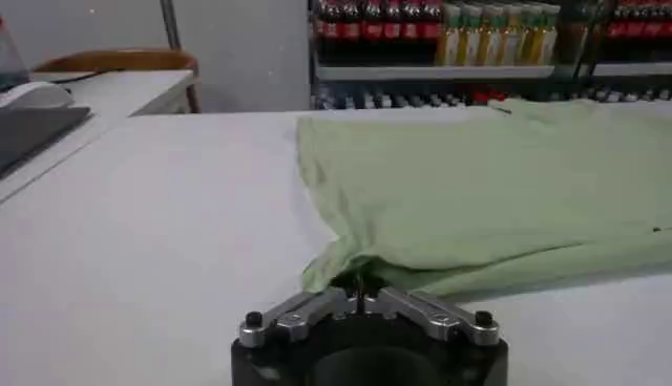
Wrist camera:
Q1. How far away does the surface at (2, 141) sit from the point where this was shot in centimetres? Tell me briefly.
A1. Roughly 42.2 cm from the viewpoint.

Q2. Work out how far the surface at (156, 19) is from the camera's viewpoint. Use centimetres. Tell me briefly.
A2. It's about 160.2 cm away.

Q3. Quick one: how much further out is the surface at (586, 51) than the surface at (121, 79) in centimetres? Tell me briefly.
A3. Close to 43.0 cm.

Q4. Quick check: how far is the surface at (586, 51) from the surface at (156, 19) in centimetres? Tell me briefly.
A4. roughly 179.1 cm

